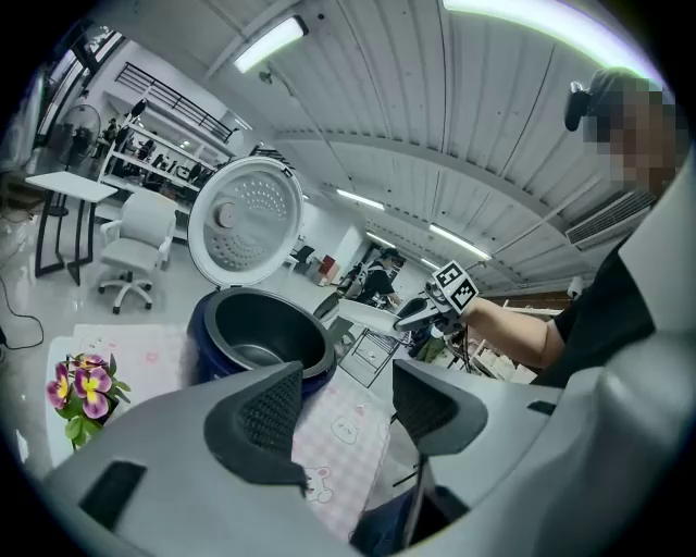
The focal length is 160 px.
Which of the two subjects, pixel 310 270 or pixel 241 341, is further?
pixel 310 270

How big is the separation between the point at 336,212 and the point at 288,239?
4609 millimetres

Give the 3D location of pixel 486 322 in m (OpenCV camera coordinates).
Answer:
(0.304, 0.085, 0.292)

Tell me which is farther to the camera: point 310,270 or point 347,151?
point 310,270

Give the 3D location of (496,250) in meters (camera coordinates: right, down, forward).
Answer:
(2.951, -0.651, 2.573)

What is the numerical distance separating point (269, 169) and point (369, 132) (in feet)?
8.331

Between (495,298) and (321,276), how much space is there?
4981 millimetres

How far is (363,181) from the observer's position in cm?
331.7

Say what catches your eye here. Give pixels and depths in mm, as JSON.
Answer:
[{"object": "cooker", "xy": [208, 341], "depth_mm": 167}]

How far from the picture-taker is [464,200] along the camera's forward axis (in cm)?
208.5

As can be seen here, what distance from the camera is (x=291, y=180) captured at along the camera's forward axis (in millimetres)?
304

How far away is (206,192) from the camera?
173 millimetres

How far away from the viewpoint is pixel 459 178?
176.9cm

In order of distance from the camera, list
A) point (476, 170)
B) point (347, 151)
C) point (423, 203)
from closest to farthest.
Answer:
point (476, 170), point (347, 151), point (423, 203)

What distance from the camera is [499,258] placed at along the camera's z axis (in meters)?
2.771

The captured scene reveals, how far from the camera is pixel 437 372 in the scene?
0.068 m

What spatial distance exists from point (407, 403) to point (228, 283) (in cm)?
35.2

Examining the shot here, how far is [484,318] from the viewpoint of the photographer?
29.5 centimetres
